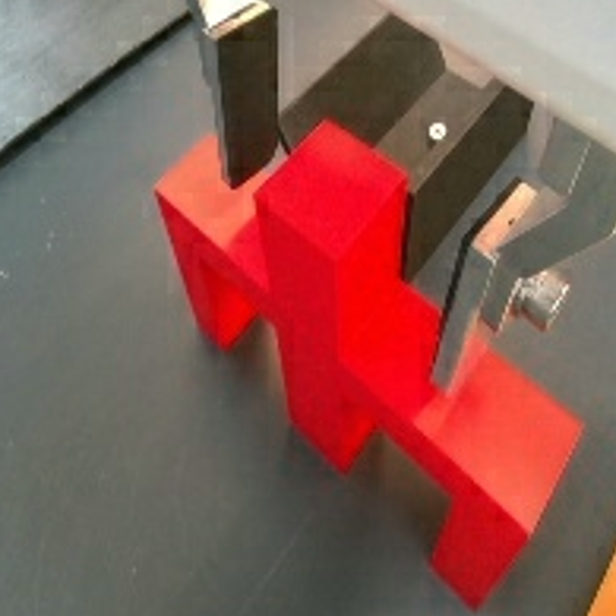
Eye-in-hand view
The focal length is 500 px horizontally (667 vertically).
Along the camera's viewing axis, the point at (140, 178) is 29.6 cm out.
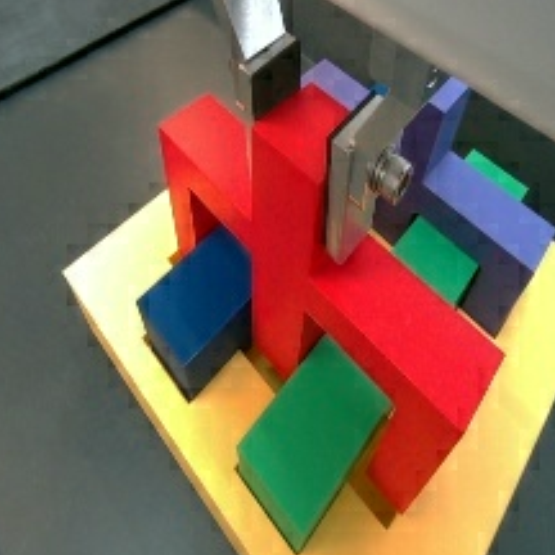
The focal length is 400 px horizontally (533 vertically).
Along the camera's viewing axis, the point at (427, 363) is 12.8 cm out.
